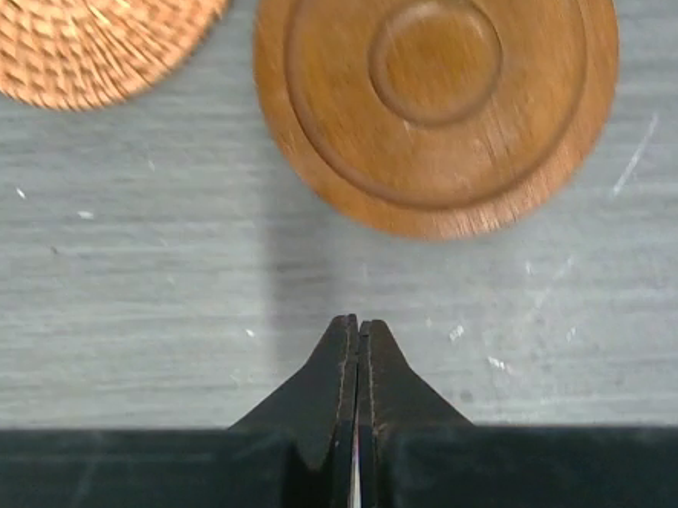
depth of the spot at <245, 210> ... 0.194 meters.
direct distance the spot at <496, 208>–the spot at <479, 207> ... 0.005 meters.
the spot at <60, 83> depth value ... 0.185 meters.
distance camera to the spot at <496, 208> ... 0.184 meters.
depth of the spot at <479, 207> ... 0.184 meters.
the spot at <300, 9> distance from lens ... 0.177 meters.
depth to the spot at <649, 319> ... 0.197 meters.
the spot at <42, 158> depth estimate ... 0.193 meters.
